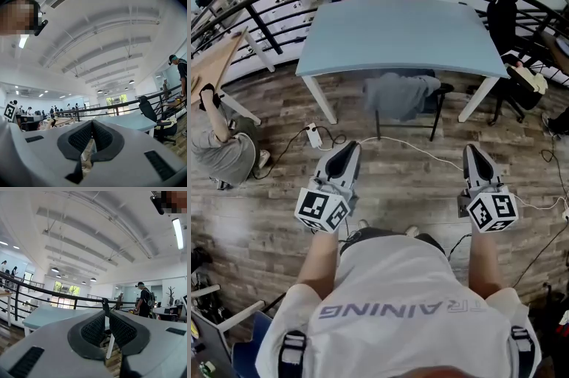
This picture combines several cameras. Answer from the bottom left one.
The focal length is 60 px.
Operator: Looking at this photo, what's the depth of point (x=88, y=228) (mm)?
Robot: ~2258 millimetres
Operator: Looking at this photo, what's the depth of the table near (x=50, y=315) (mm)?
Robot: ~816 millimetres
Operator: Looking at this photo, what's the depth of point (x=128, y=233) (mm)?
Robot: ~1753 millimetres
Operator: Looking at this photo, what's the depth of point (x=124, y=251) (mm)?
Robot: ~2940 millimetres
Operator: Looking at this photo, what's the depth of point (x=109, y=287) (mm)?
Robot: ~5552 millimetres
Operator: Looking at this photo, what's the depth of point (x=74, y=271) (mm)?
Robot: ~7013 millimetres
